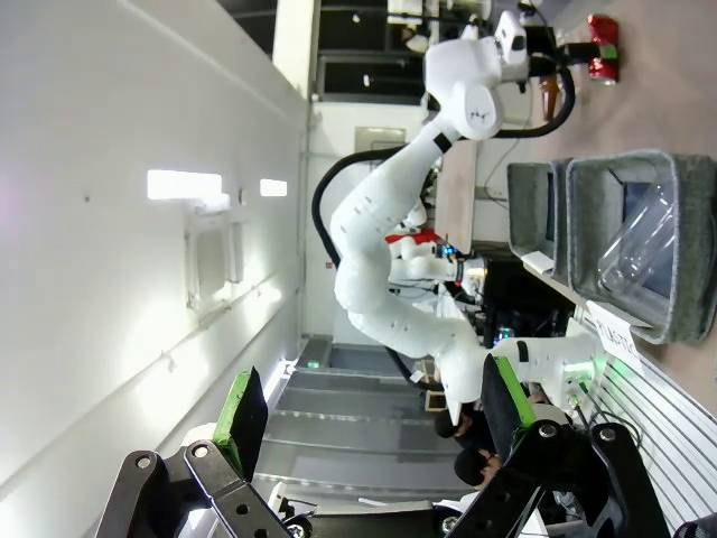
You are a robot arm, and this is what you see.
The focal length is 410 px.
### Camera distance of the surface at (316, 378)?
4.93 m

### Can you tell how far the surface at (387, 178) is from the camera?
0.62 m

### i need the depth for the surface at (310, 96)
5.17 m

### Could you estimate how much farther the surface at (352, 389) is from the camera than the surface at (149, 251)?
2.59 m

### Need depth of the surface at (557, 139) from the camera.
0.86 m

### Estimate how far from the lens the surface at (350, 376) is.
5.02 m

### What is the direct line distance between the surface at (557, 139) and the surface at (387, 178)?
0.52 m

